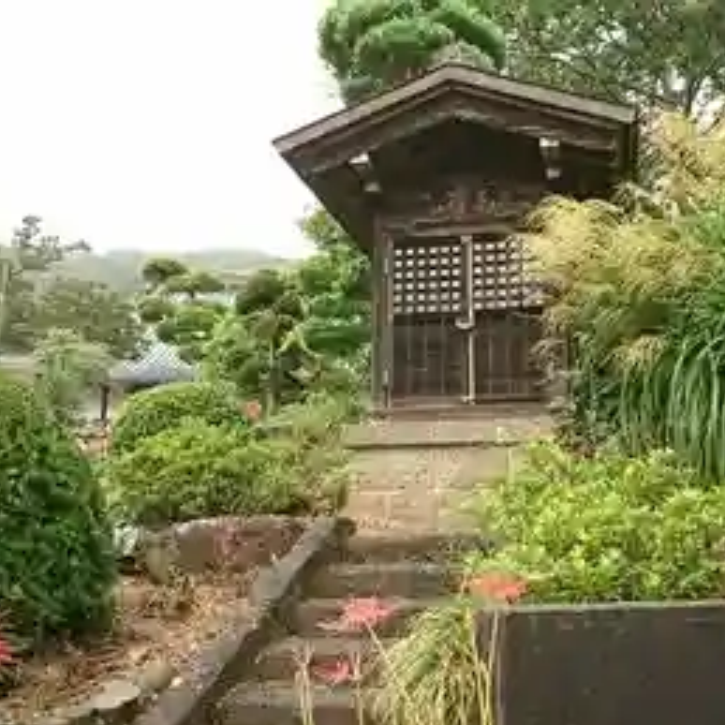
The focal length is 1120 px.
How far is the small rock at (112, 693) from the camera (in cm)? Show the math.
Edges: (92, 706), (136, 684)
Actual span ≈ 16.3 cm
Span in pixels = √((136 - 92)² + (706 - 684)²) = 49 px
Depth = focal length · actual span / span in pixels = 1120 · 16.3 / 49 = 372.6 cm
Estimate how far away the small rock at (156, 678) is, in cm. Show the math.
Edges: (138, 675), (175, 675)
Actual span ≈ 13.3 cm
Span in pixels = 175 - 138 = 37 px
Depth = focal length · actual span / span in pixels = 1120 · 13.3 / 37 = 402.6 cm
